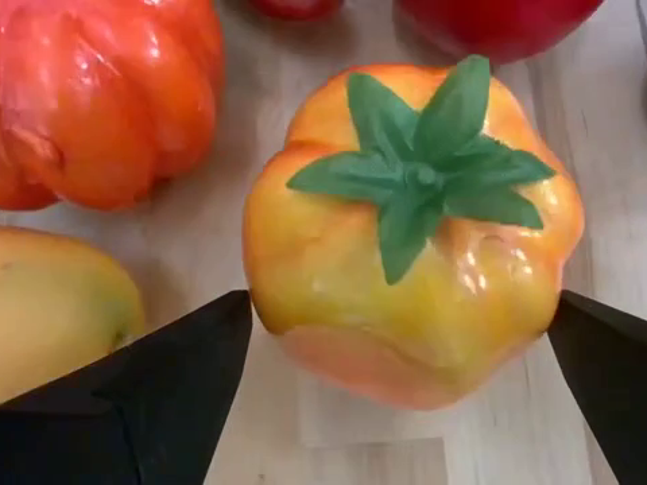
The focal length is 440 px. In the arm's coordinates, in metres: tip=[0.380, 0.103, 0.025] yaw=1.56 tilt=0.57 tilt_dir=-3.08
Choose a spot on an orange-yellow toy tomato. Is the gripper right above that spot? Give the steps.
Orange-yellow toy tomato: pixel (414, 210)
Going straight down, the gripper lands at: (411, 313)
Gap right in the picture ≈ -0.001 m
Gap up in the picture ≈ 0.017 m
Picture right, in the arm's axes = (cos(yaw), sin(yaw)) = (cos(1.56), sin(1.56)) = (0.011, 1.000)
Picture up, in the arm's axes = (-sin(yaw), cos(yaw)) = (-1.000, 0.011)
Move = gap right × picture right + gap up × picture up = -0.001 × (0.011, 1.000) + 0.017 × (-1.000, 0.011) = (-0.017, -0.001) m
Goal = tip + move = (0.380, 0.103) + (-0.017, -0.001) = (0.363, 0.102) m
Distance to move = √((-0.017)² + (-0.001)²) = 0.017 m
Lined up (within 0.02 m)? 0.017 < 0.02, so yes
